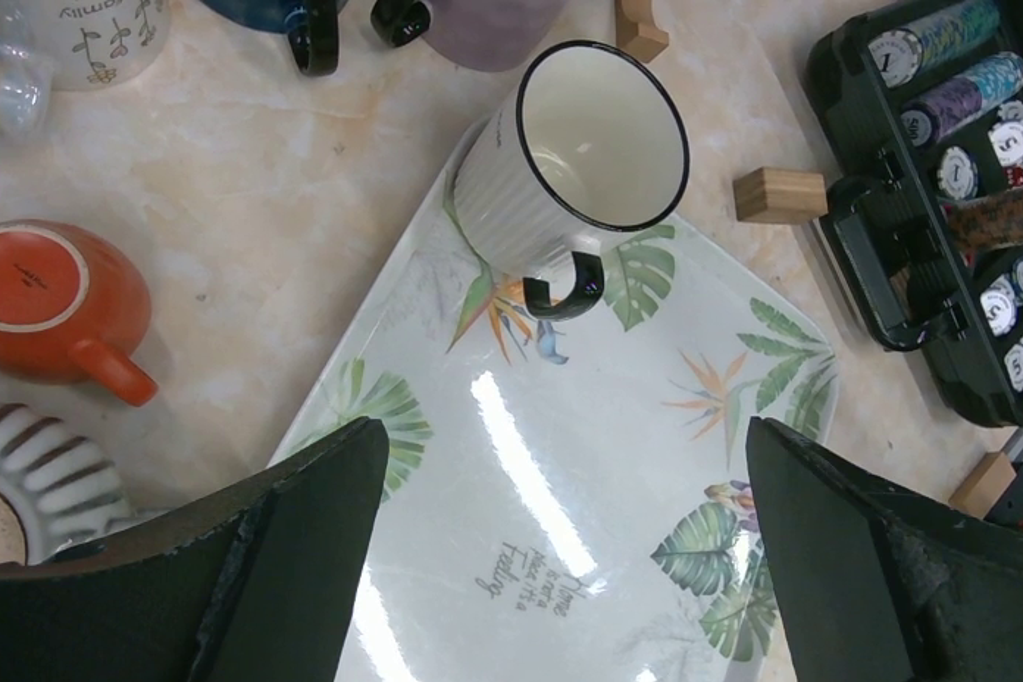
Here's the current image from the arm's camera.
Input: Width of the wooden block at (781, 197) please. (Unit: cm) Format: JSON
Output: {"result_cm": 3.6}
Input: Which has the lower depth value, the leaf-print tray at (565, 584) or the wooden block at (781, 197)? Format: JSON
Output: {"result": "leaf-print tray"}
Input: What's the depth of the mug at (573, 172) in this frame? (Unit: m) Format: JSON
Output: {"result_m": 0.369}
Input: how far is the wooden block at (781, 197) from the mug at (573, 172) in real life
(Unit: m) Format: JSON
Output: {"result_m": 0.154}
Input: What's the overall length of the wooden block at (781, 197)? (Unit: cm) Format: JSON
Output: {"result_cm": 6.4}
